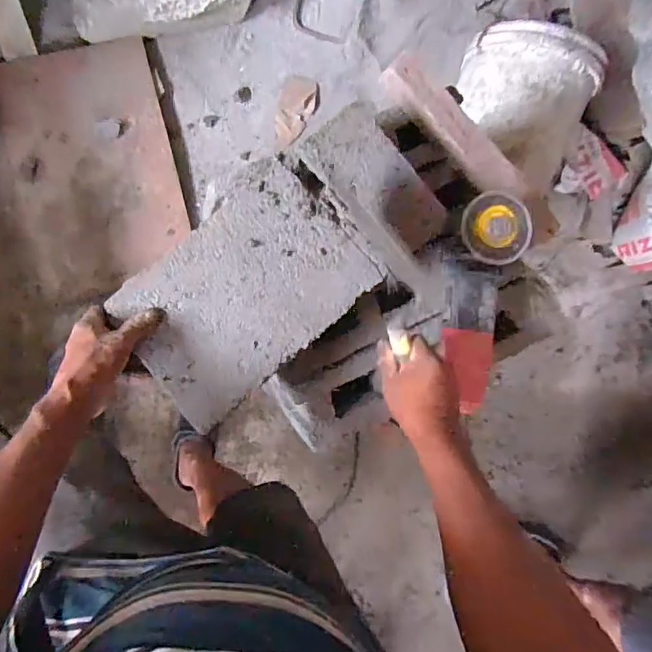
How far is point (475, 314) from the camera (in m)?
0.63
